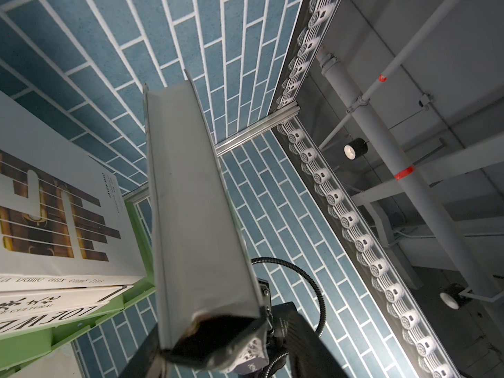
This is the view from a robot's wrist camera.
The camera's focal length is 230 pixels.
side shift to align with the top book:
160 mm to the left.
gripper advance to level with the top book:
91 mm.
